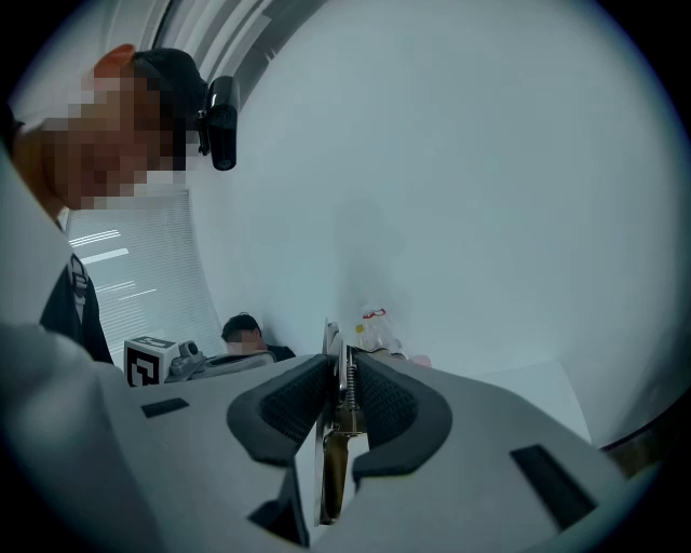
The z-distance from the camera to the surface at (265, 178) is 19.5in.
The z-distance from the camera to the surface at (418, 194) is 12.4in.
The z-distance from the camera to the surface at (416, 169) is 11.6in.
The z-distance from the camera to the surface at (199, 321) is 33.8in.
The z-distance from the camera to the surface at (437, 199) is 11.8in.
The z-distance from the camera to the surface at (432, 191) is 11.8in.
